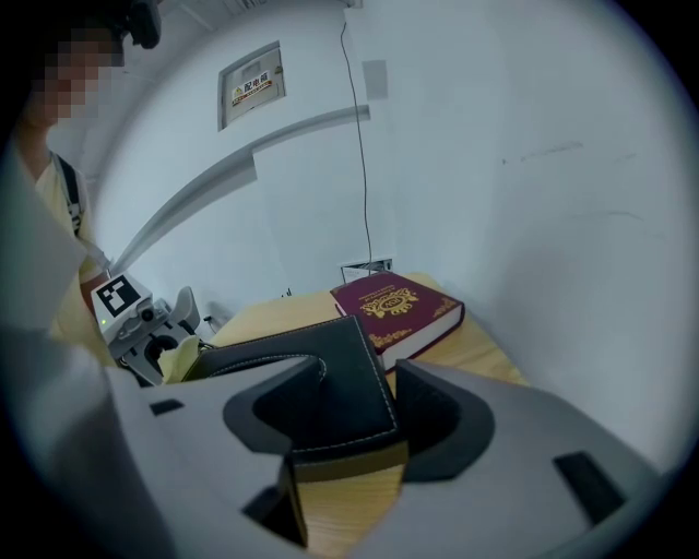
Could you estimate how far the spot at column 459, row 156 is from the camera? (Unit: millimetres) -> around 272 mm
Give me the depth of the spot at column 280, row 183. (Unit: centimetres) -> around 78.2 cm
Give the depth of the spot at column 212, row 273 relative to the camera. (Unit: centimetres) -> around 111.5 cm
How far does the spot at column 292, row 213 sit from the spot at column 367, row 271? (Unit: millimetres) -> around 532 mm
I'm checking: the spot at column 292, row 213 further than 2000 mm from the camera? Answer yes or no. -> no
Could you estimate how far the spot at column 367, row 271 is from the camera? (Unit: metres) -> around 0.925 m
